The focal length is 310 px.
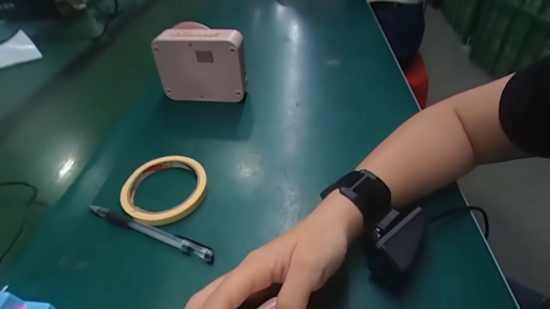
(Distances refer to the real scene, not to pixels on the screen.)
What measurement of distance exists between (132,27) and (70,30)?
0.171m

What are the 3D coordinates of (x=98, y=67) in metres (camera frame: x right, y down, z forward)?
(-0.473, -0.233, 0.830)

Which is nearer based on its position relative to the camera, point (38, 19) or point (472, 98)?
point (472, 98)

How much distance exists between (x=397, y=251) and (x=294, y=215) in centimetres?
11.1

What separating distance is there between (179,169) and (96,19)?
784 millimetres

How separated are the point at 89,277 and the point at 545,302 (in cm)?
54.8

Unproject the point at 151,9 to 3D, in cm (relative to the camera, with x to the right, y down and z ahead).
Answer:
(-45.2, -53.0, 113.1)

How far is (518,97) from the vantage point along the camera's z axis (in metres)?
0.265

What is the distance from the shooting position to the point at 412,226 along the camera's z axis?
0.258m

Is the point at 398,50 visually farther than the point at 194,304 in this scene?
Yes

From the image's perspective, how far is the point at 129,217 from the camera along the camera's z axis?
1.043 ft

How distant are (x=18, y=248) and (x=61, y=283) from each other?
9.9 centimetres

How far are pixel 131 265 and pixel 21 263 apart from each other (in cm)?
12.8

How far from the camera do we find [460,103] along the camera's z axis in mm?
324

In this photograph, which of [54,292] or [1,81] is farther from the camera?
[1,81]

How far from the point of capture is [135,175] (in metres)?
0.355

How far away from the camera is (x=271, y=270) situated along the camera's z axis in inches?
8.08

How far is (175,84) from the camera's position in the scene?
18.68 inches

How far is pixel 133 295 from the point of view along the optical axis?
10.59 inches

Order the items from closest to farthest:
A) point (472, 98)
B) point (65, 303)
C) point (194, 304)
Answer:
point (194, 304), point (65, 303), point (472, 98)

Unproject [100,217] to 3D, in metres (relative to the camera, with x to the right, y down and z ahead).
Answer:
(-0.184, 0.067, 0.326)

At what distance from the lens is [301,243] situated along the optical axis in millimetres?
216

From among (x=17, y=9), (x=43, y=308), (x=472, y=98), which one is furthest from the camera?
(x=17, y=9)
